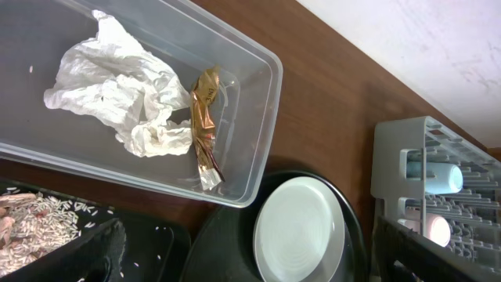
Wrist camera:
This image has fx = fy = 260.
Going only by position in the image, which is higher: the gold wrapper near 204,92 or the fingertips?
The gold wrapper near 204,92
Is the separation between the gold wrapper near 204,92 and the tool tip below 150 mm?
No
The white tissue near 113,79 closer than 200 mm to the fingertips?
No
